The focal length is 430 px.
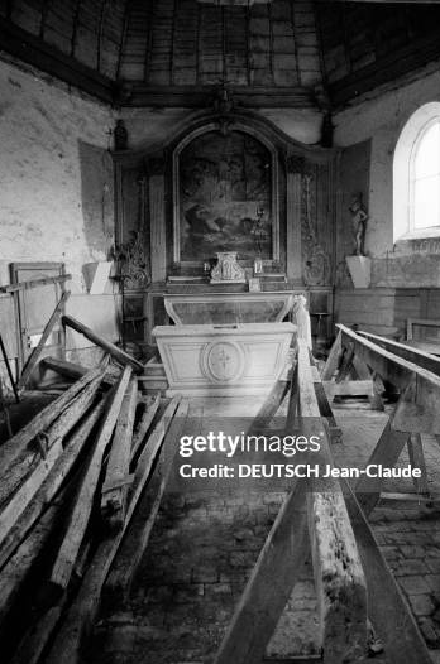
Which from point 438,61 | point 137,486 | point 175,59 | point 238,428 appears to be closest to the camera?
point 137,486

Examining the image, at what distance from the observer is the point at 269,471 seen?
11.4ft

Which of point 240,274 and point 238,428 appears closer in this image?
point 238,428

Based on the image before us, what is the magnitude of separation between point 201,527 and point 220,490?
1.52 feet

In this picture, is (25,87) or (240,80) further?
(240,80)

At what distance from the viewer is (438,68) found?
7.32 m

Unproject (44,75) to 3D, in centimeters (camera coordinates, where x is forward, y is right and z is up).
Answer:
(781, -321, 473)

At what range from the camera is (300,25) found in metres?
8.99

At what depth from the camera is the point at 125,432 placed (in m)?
3.49

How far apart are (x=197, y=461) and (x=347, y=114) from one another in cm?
847

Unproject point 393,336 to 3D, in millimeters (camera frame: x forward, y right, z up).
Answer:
(8117, 3332, -83)

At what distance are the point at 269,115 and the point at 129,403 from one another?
7864 mm

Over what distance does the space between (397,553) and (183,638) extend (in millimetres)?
1314

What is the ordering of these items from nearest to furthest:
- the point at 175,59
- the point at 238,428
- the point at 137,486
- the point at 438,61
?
1. the point at 137,486
2. the point at 238,428
3. the point at 438,61
4. the point at 175,59

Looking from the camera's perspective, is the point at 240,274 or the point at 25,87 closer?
the point at 25,87

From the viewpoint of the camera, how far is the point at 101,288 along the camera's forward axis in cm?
896

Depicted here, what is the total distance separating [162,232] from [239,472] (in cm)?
690

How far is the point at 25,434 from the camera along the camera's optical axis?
3026 millimetres

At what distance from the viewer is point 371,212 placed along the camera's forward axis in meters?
8.71

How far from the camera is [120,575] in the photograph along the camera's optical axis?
7.02ft

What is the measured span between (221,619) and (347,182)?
8946 millimetres

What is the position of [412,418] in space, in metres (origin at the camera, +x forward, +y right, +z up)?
(1.92, 0.87, -0.39)

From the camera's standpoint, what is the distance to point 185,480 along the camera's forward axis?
338cm
